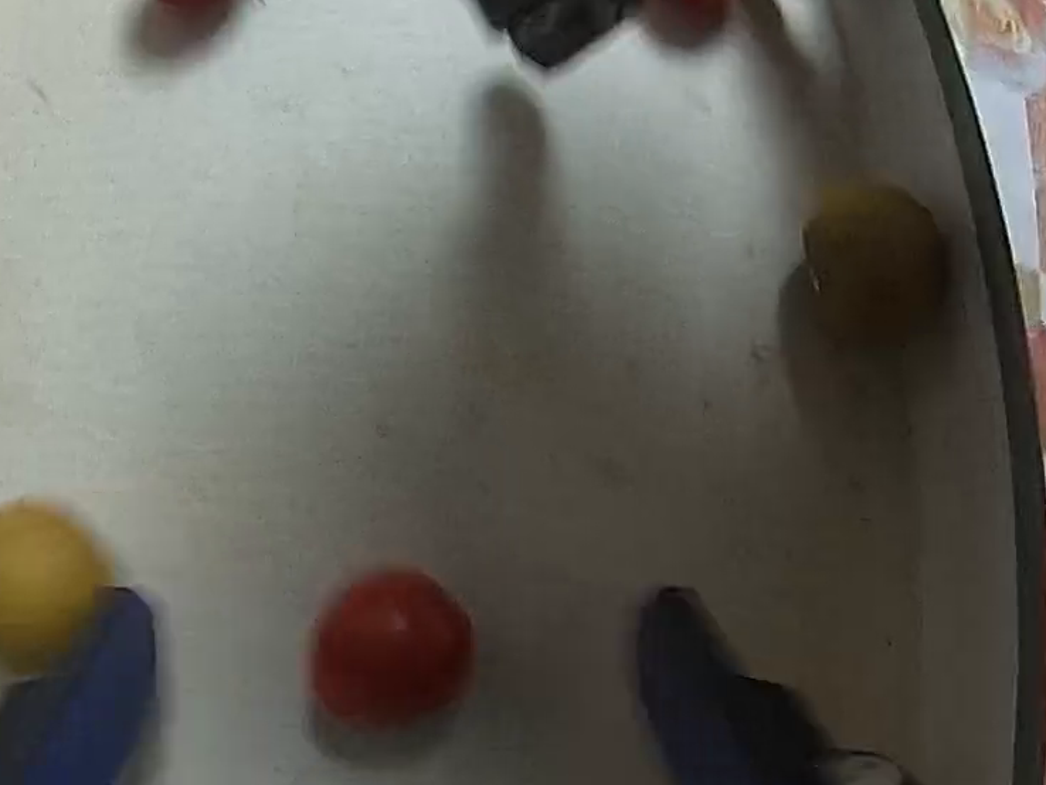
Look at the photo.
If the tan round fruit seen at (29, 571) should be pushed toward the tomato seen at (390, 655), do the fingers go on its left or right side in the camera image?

left

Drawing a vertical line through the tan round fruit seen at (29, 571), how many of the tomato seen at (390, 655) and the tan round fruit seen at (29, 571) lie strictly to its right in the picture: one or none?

one

